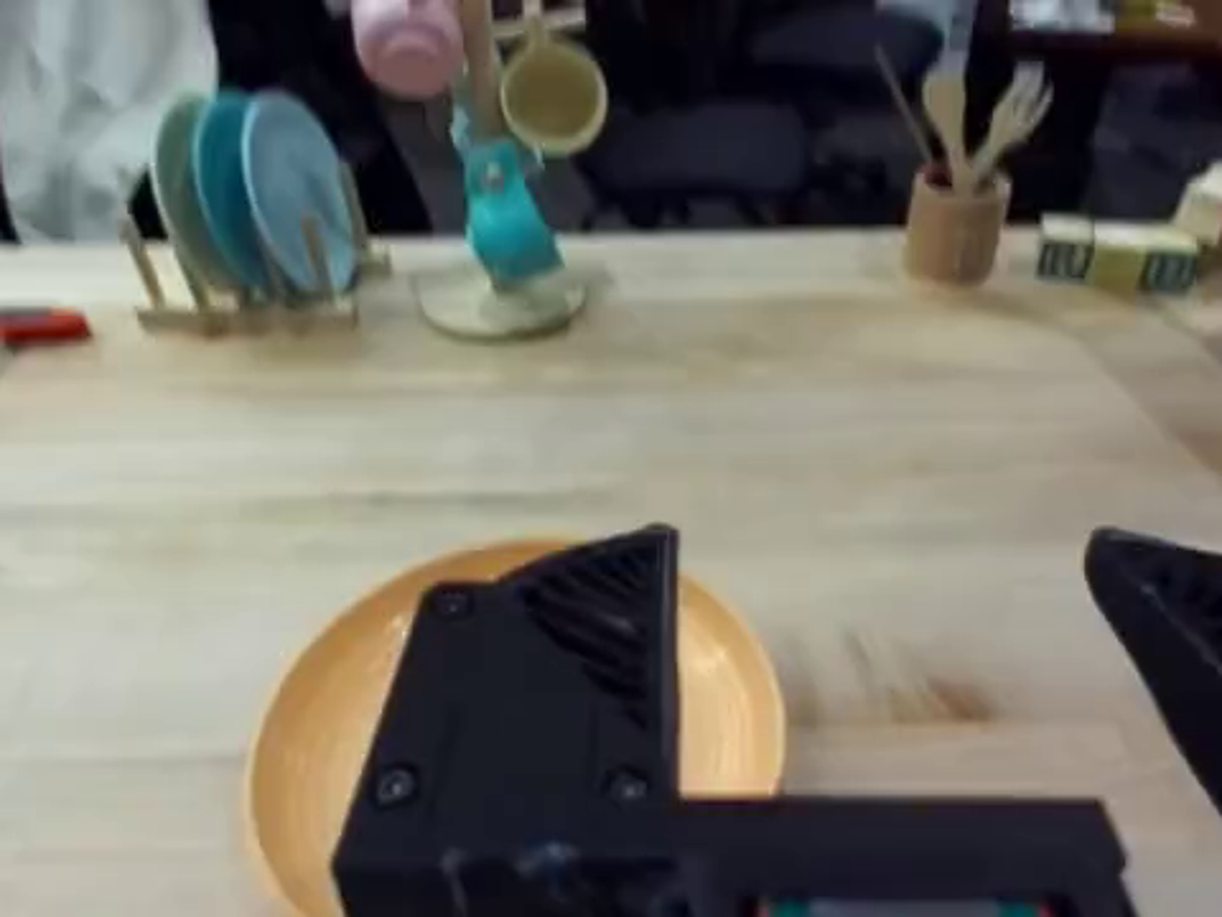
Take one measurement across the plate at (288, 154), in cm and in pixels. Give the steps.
Actual size ≈ 12.3 cm
Edge pixels: (278, 92), (314, 290)
Apparent size = √((314 − 278)² + (290 − 92)²) = 201 px
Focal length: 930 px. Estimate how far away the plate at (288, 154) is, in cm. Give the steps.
Depth = focal length × actual size / apparent size = 930 × 12.3 / 201 = 56.9 cm
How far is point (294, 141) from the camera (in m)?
0.56
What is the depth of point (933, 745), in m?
0.32
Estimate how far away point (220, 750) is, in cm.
32.1
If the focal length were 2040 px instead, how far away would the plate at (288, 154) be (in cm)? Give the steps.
Depth = focal length × actual size / apparent size = 2040 × 12.3 / 201 = 124.8 cm
